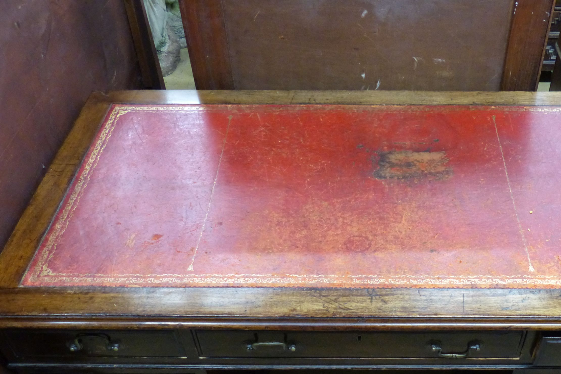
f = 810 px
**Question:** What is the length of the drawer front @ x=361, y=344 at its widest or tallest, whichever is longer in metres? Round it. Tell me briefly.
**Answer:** The physical length of the drawer front @ x=361, y=344 comes to roughly 0.6 metres.

